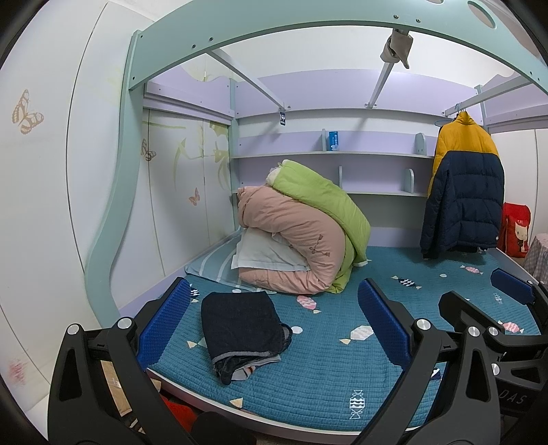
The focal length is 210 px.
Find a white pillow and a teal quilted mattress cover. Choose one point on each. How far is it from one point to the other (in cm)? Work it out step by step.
White pillow: pixel (263, 253), depth ≈ 92.4 cm
Teal quilted mattress cover: pixel (325, 369), depth ≈ 48.5 cm
Gap in the image plane ≈ 34.4 cm
Depth gap = 92.4 - 48.5 = 43.9 cm
Straight-line distance = √(gap in the image plane² + depth gap²) = √(34.4² + 43.9²) = 55.8 cm
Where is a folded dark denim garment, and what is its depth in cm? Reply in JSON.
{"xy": [239, 328], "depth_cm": 57.0}
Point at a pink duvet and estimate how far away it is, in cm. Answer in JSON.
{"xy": [294, 239], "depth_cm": 88.1}
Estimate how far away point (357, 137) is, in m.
1.197
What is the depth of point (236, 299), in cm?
69.2
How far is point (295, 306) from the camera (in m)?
0.800
